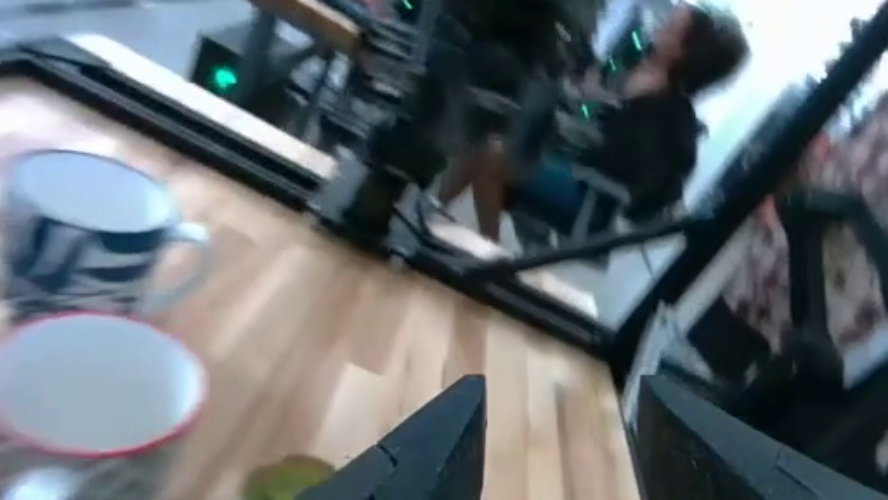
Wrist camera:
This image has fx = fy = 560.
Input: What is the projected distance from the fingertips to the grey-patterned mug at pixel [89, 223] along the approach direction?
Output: 21 centimeters
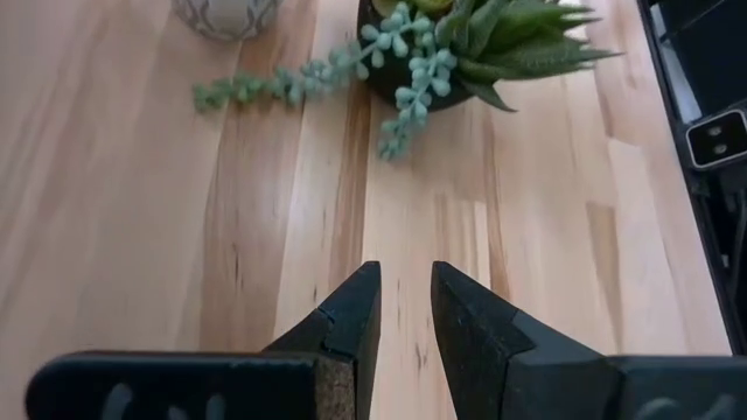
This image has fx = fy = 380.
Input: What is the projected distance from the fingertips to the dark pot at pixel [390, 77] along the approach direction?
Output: 14 centimeters
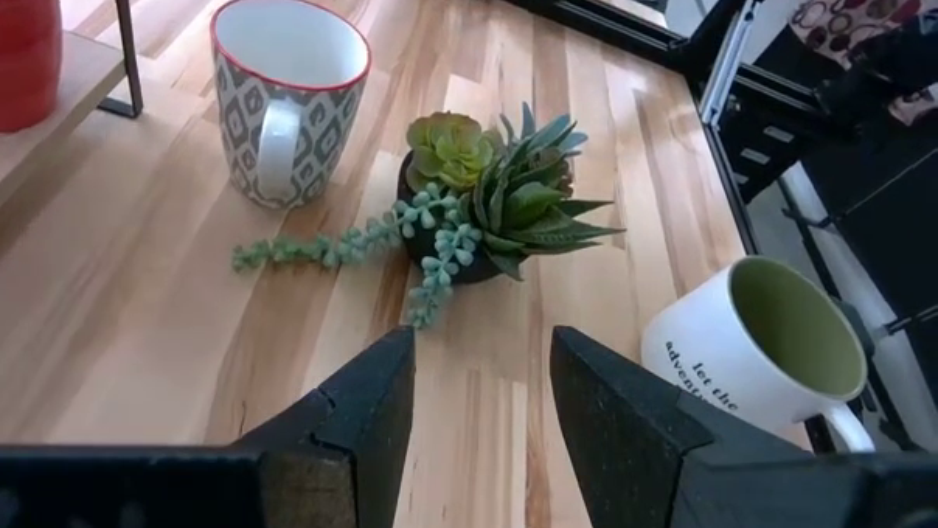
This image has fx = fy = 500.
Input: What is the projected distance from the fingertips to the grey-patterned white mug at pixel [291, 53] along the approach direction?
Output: 24 centimeters
